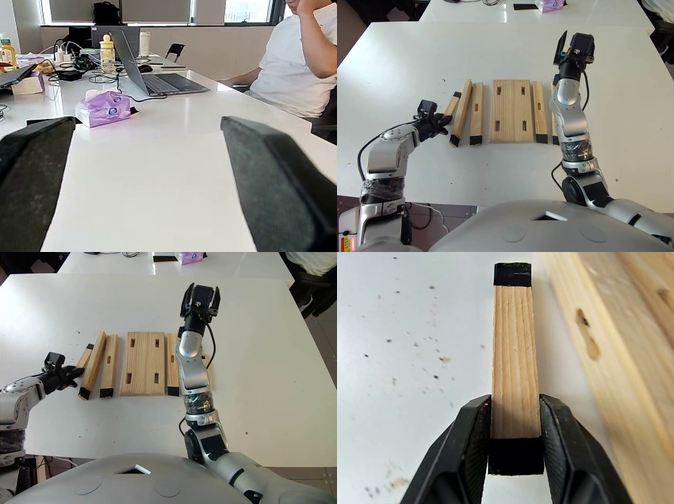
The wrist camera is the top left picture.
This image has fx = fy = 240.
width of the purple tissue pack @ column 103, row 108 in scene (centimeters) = 8.3
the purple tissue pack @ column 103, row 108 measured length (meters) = 0.146
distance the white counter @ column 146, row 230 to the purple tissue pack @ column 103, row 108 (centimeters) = 35.9
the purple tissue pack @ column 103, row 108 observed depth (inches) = 23.7
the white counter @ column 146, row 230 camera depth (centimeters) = 30.0
